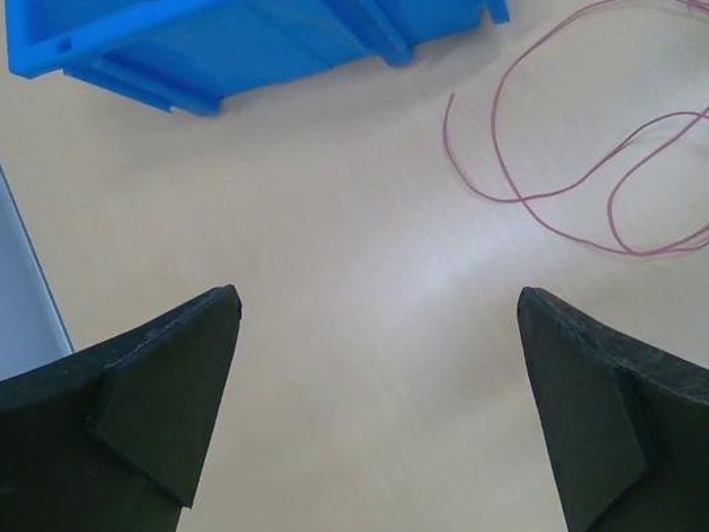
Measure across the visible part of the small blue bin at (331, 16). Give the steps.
Real size ~ 24.8 cm
Edge pixels: (7, 16), (508, 16)
Size in pixels = 508 - 7 = 501 px
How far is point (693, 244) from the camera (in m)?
0.250
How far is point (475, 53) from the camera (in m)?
0.289
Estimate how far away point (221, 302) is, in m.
0.138
